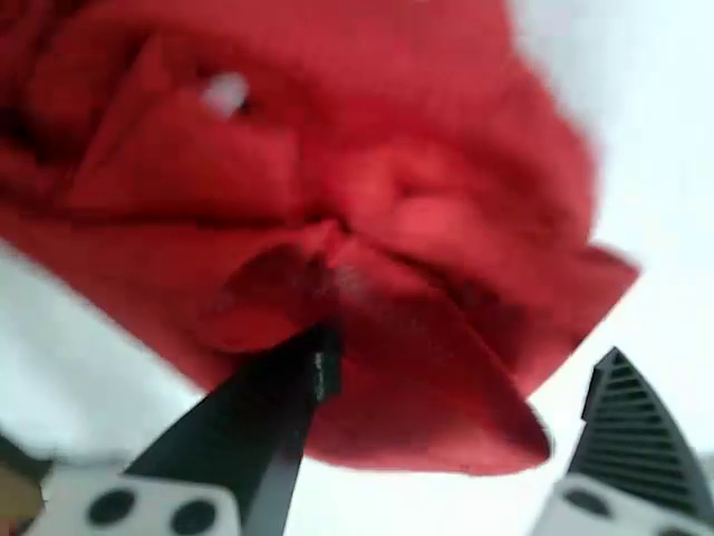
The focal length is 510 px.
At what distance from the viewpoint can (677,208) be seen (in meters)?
0.121

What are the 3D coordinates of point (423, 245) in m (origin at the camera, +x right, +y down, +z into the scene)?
(0.019, -0.004, 0.130)

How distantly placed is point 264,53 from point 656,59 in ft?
0.269

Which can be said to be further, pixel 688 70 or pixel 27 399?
pixel 27 399

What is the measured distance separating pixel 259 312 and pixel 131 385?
0.309ft

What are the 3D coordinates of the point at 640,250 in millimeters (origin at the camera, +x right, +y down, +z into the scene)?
(74, -3, 130)

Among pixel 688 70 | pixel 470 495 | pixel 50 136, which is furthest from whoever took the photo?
pixel 470 495

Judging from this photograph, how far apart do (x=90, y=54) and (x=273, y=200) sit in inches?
2.17

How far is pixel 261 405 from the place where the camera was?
101mm

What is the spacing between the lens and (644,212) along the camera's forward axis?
124 millimetres

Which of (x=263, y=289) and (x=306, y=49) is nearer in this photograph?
(x=306, y=49)

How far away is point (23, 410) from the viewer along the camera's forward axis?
0.771 ft

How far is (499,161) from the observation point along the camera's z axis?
119 mm

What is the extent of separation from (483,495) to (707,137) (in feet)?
0.526

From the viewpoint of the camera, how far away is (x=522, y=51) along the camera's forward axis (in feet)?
0.349

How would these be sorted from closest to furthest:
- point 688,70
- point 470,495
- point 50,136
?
point 688,70
point 50,136
point 470,495

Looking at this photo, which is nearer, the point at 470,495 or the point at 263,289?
the point at 263,289

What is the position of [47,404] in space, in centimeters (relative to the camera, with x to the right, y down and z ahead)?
(-13.6, 6.4, 22.8)

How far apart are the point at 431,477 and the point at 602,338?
0.099m

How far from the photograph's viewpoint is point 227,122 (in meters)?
0.120

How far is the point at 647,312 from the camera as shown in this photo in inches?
5.55

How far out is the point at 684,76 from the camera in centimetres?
10.4

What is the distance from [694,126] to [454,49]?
55 mm
